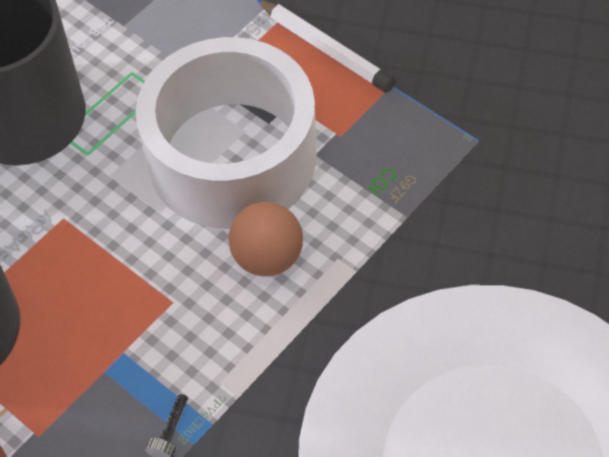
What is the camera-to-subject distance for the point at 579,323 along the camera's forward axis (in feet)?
2.19

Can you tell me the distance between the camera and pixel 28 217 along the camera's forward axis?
2.389ft

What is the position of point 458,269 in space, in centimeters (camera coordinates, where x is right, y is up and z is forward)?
(8.3, -2.2, 70.2)

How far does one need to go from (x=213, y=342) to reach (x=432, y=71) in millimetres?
217

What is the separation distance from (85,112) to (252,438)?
0.752ft

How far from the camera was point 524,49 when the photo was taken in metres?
0.78

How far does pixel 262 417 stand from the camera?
660mm

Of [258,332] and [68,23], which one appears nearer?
[258,332]

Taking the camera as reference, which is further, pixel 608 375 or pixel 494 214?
pixel 494 214

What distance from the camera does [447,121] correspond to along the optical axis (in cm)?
75.4

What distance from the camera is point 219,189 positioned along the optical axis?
0.69 metres

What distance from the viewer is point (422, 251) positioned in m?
0.71

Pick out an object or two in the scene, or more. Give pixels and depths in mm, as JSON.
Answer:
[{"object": "ball", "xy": [265, 239], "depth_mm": 672}]

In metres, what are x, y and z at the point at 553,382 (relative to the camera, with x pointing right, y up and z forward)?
(0.126, -0.078, 0.661)

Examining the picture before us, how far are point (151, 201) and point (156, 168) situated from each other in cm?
3.5

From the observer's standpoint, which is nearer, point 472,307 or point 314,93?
point 472,307

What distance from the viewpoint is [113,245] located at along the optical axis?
717mm

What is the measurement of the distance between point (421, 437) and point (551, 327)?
90 millimetres
